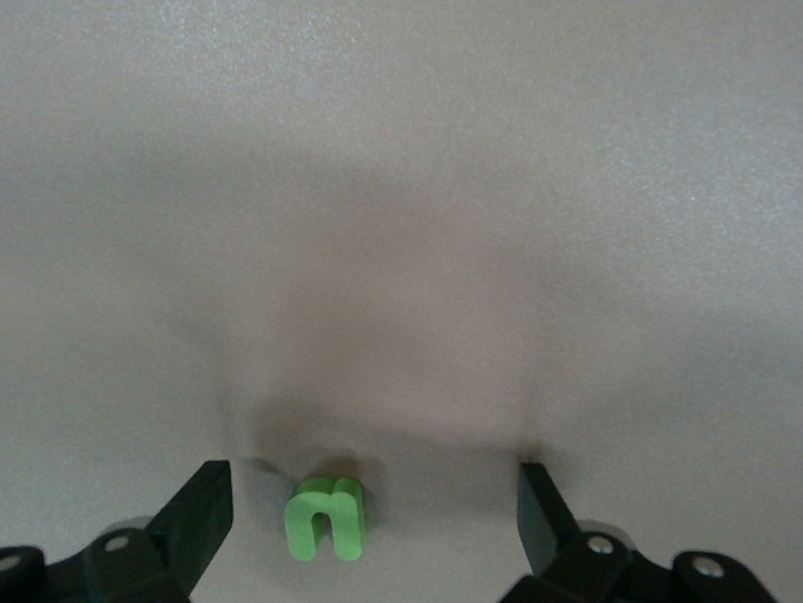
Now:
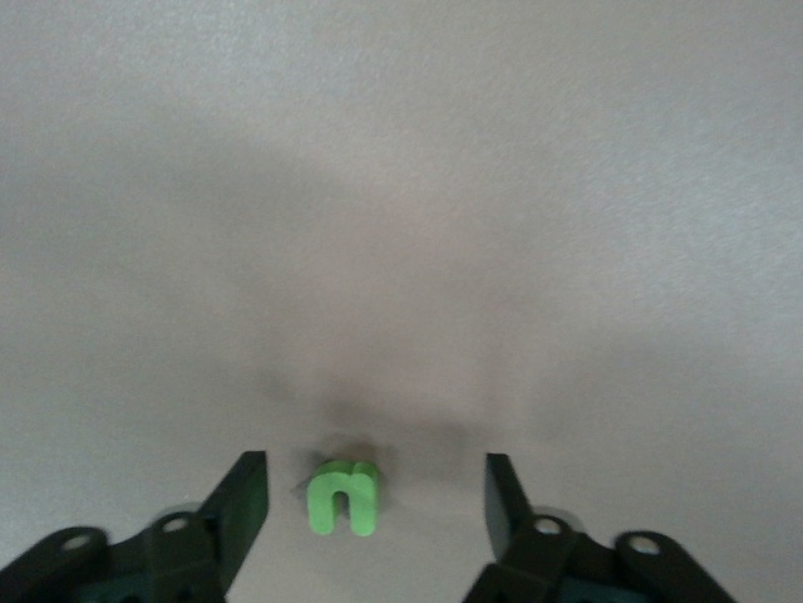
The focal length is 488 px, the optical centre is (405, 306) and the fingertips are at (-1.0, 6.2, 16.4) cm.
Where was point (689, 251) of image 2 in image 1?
[731, 225]
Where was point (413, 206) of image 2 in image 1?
[404, 190]
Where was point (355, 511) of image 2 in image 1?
[339, 534]
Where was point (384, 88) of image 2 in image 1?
[362, 54]
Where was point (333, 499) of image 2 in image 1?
[313, 521]
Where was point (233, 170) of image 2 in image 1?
[198, 160]
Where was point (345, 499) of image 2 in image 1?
[327, 521]
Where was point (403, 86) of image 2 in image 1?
[384, 49]
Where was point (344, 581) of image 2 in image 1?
out of view
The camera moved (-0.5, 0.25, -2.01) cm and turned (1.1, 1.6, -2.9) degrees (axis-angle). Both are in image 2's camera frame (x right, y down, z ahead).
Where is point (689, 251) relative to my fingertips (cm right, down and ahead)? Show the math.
In image 1: (731, 225)
Lens distortion: small
Without the rotation = (731, 225) rotated by (-1.1, -1.6, 2.9) degrees = (714, 252)
Parallax in x = 714 - 689 = 25 px
Pixels from centre = 714 - 405 = 309 px
Depth = (focal length * move right - pixels from centre * move ahead) / parallax = (488 * (-0.5) - 309 * (-2.01)) / 25 = (-244 - (-621.09)) / 25 = 377.09 / 25 = 15.1 cm
Right of the camera = (x - centre x) * depth / focal length = (689 - 405) * 15.1 / 488 = 8.8 cm
Down from the camera = (y - centre y) * depth / focal length = (251 - 306) * 15.1 / 488 = -1.7 cm
Offset = (right, down, depth) - fingertips = (8.8, -1.7, 15.1) - (-1.0, 6.2, 16.4) = (9.8, -7.9, -1.3) cm
Between the fingers? no
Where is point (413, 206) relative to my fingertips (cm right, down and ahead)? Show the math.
In image 1: (404, 190)
Lens distortion: small
Without the rotation = (404, 190) rotated by (-1.1, -1.6, 2.9) degrees = (396, 200)
Parallax in x = 396 - 413 = -17 px
Pixels from centre = 396 - 405 = -9 px
Depth = (focal length * move right - pixels from centre * move ahead) / parallax = (488 * (-0.5) - (-9) * (-2.01)) / (-17) = (-244 - 18.09) / (-17) = -262.09 / (-17) = 15.4 cm
Right of the camera = (x - centre x) * depth / focal length = (413 - 405) * 15.4 / 488 = 0.3 cm
Down from the camera = (y - centre y) * depth / focal length = (206 - 306) * 15.4 / 488 = -3.2 cm
Offset = (right, down, depth) - fingertips = (0.3, -3.2, 15.4) - (-1.0, 6.2, 16.4) = (1.3, -9.4, -1.0) cm
Between the fingers? no
